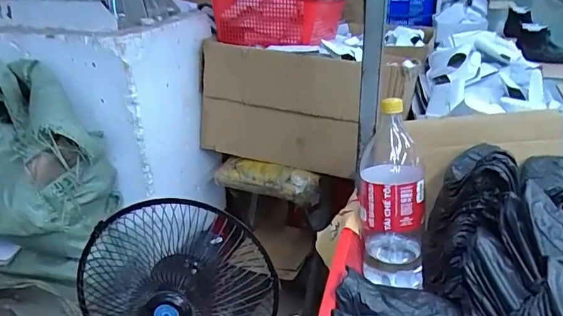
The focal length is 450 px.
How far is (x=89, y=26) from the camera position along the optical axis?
1.09 metres

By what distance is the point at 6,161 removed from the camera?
999mm

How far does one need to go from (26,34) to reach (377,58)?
904mm

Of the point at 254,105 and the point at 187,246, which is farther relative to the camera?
the point at 254,105

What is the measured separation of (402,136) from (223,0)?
0.98 meters

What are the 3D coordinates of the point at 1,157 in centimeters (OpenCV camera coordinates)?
(-62.4, -0.1, 100.3)

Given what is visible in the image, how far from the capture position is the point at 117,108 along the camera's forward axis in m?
1.11

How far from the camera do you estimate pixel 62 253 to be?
1.08m

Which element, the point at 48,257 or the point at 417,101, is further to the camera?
the point at 417,101

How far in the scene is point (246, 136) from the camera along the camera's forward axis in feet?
4.47

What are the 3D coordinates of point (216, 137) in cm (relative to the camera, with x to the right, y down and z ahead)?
(-20.6, -6.6, 142.0)

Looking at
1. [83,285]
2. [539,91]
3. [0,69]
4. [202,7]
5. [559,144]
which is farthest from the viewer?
[202,7]

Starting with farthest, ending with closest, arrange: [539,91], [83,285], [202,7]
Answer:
1. [202,7]
2. [539,91]
3. [83,285]

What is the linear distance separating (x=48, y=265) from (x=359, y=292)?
0.89m

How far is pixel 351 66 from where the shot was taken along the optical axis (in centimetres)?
119.2

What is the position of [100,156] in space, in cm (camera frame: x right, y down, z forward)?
(-42.8, -0.3, 106.3)

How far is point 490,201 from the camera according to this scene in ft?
1.82

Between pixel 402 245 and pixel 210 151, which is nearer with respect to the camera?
pixel 402 245

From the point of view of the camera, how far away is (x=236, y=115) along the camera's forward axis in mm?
1338

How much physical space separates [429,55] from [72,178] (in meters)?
1.24

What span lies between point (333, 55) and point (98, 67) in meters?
0.63

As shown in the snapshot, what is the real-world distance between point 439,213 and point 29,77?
0.94 meters

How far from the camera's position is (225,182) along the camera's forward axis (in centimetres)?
137.5
